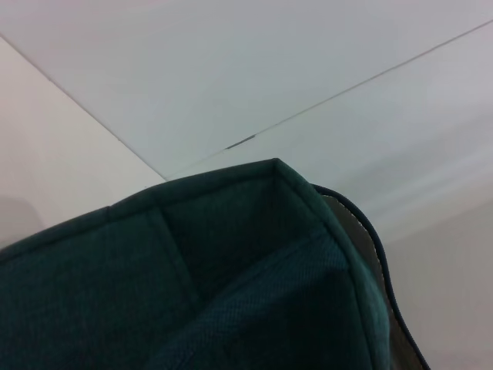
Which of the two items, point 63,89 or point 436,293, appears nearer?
point 63,89

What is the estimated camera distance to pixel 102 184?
467 millimetres

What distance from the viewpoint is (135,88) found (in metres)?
0.489

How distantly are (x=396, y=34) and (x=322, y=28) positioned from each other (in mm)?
117

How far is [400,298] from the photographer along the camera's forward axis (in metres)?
1.632

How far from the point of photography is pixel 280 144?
2.323ft

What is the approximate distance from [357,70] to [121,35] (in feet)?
1.032

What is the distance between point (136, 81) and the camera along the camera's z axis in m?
0.482

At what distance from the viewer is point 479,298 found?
1.585m

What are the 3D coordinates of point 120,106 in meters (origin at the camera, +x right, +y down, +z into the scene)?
(-0.130, -0.087, 0.506)

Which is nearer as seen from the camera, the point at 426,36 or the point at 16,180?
the point at 16,180

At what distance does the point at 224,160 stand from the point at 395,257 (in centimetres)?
114.8

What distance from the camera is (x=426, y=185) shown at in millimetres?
1175

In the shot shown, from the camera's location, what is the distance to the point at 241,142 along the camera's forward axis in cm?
66.1

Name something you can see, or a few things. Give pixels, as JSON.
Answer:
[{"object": "bag fabric", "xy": [231, 271]}]

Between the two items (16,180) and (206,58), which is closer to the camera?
(16,180)

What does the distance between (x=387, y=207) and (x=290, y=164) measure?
0.545 m

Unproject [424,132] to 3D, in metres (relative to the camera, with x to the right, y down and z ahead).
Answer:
(0.336, -0.101, 0.867)
